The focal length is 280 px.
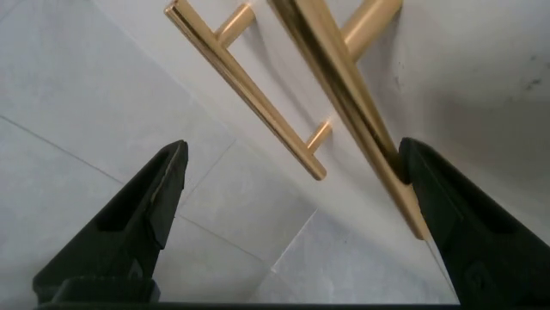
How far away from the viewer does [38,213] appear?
18.19 inches

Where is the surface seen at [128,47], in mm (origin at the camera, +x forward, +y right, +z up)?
(454, -233, 173)

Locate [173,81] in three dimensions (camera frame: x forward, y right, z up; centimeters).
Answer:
(51.0, -18.0, 13.3)

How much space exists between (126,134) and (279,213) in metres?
0.437

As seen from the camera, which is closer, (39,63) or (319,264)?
(39,63)

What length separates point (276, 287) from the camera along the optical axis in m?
0.792

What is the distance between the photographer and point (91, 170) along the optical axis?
48.3 centimetres

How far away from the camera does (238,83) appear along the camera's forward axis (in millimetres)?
147

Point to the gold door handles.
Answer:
[339, 86]

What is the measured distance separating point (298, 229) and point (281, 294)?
0.593 ft

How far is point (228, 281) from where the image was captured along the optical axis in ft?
2.466

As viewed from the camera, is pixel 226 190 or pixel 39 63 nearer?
pixel 39 63

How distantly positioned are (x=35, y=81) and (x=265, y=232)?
578 millimetres

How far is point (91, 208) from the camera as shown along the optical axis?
1.654 feet

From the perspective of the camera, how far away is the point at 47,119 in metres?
0.421

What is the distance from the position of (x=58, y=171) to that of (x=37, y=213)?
0.078m

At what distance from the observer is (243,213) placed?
2.304 feet

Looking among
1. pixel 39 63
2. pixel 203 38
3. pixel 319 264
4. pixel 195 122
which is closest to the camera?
pixel 203 38
